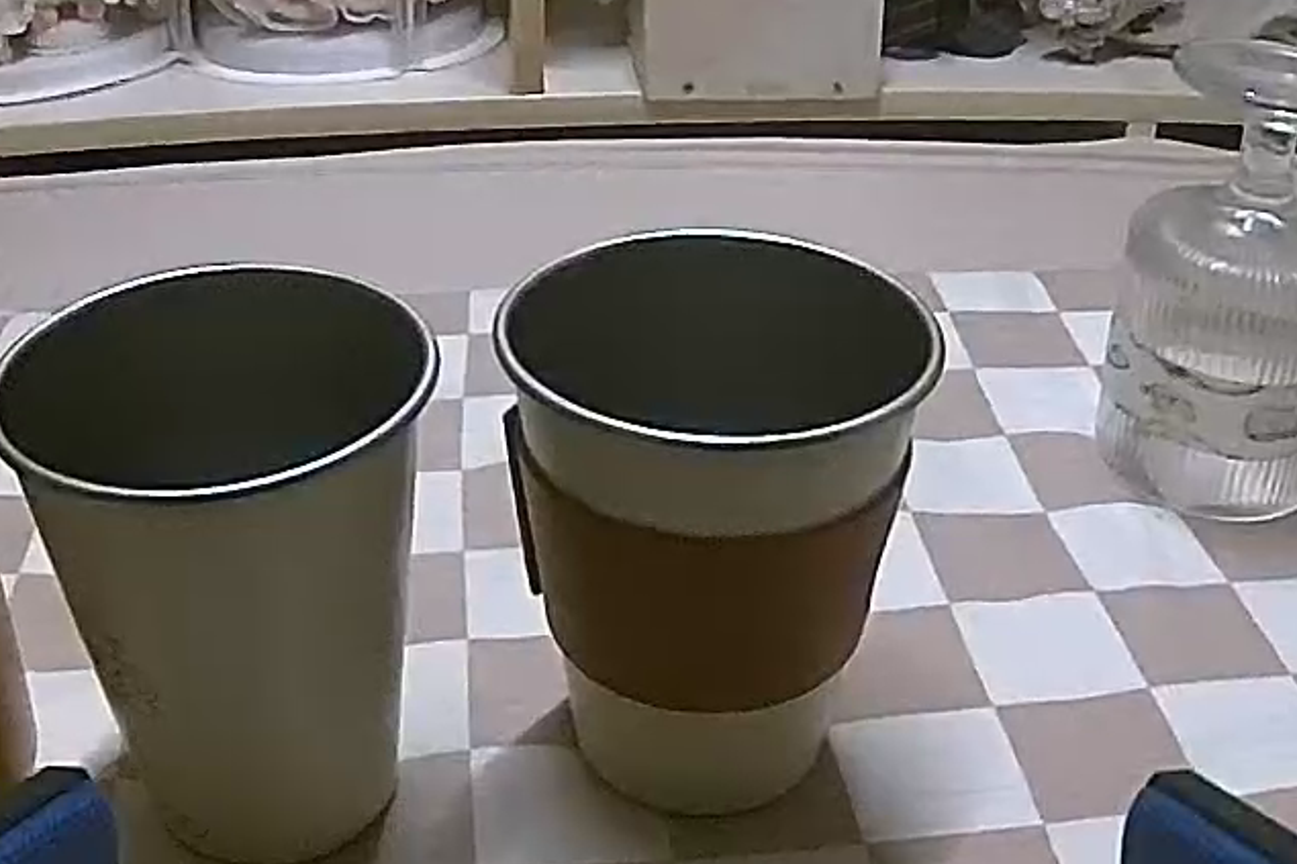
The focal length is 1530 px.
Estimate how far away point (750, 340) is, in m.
0.321
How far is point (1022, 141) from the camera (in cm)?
85.0
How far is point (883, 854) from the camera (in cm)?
30.7
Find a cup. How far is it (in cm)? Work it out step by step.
Pixel: (209, 444)
Edge pixels: (164, 825), (223, 266)
Apparent size = √((223 − 164)² + (825 − 266)²) = 562 px
True size ≈ 11.5 cm
Depth = focal length × true size / apparent size = 1530 × 11.5 / 562 = 31.3 cm
